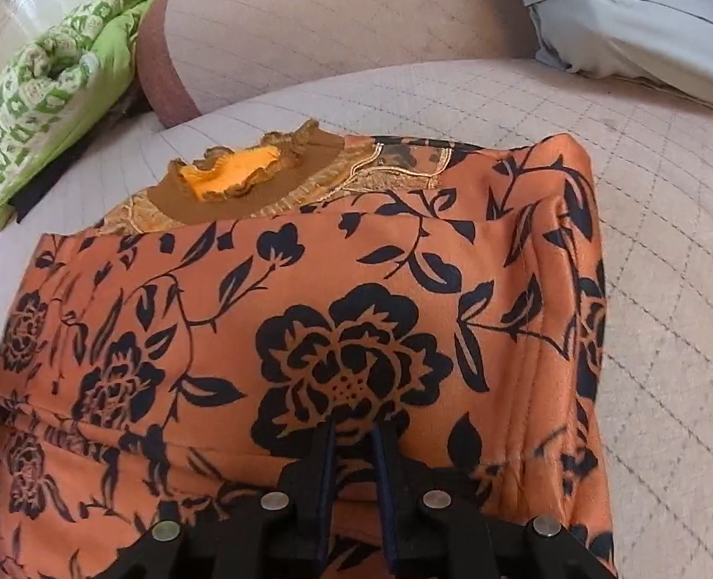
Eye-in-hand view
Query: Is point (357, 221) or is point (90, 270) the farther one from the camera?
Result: Between point (90, 270) and point (357, 221), the one that lies farther from the camera is point (90, 270).
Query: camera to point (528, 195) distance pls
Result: Point (528, 195) is at a depth of 5.5 in.
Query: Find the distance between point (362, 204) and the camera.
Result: The distance from the camera to point (362, 204) is 7.0 in.
